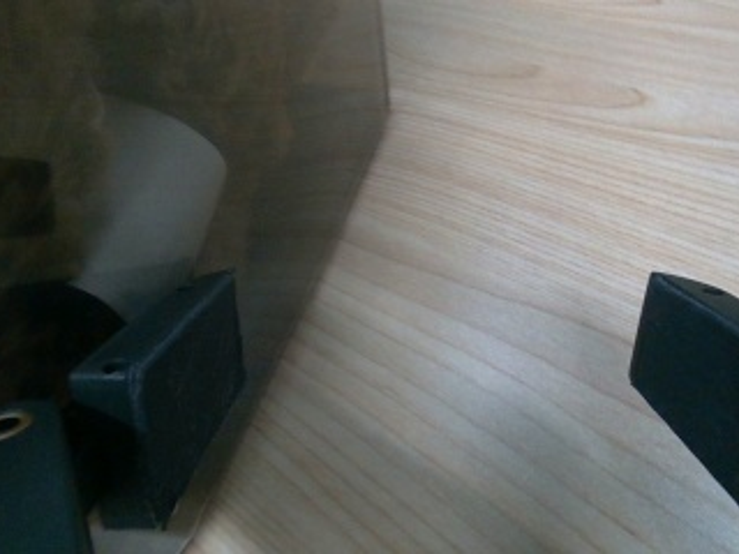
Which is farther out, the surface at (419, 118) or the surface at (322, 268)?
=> the surface at (419, 118)
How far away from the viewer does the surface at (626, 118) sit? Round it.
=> 0.17 m
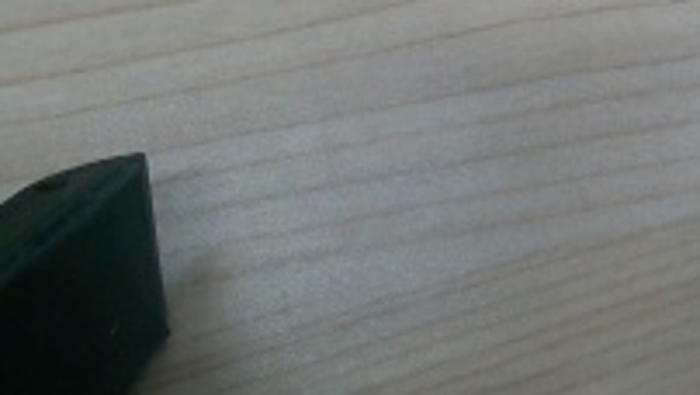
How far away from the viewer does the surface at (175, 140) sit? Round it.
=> 0.11 m
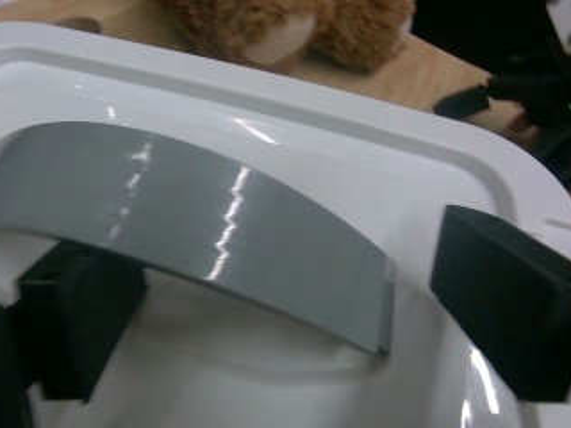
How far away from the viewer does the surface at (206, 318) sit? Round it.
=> 0.10 m
